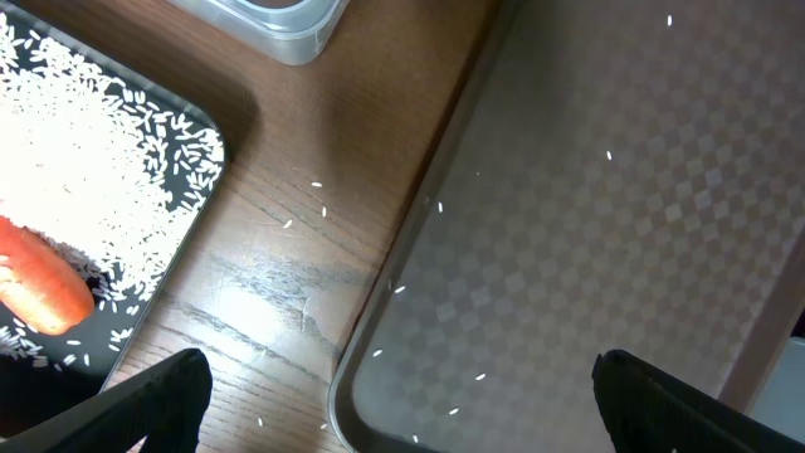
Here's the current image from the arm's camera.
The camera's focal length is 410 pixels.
From the end effector fingertips to the black tray at [152, 191] it is 19.5 centimetres.
The TCP must translate sideways to align with the brown serving tray at [604, 277], by 13.7 centimetres to the right.
Measured left/right from the fingertips, the carrot at [44, 290] sits 18.3 centimetres to the left.
In the gripper's forward direction, the gap from the tips to the carrot at [44, 290] measures 9.9 centimetres.
The forward distance from the fingertips along the approach axis to the brown serving tray at [604, 277] is 16.6 centimetres.
